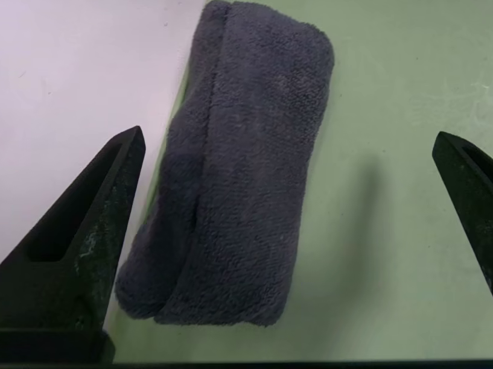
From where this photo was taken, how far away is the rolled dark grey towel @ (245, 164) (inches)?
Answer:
The camera is 5.0 inches from the rolled dark grey towel @ (245, 164).
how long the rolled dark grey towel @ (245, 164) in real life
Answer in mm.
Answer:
I'd say 117 millimeters.
